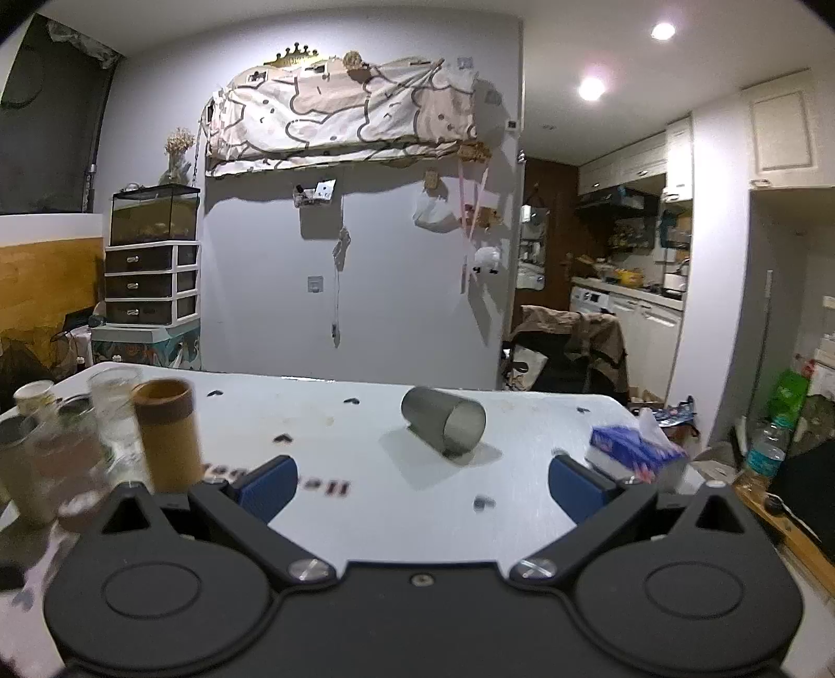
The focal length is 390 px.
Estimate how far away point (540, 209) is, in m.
3.180
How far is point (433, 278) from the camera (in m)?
1.268
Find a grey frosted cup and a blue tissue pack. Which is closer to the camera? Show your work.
Grey frosted cup: at (443, 420), depth ~ 47.8 cm
Blue tissue pack: at (633, 452), depth ~ 40.5 cm
Compare the depths: 40.5 < 47.8
Answer: blue tissue pack
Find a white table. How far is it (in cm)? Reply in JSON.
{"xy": [365, 500], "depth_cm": 39.1}
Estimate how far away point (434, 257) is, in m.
1.250
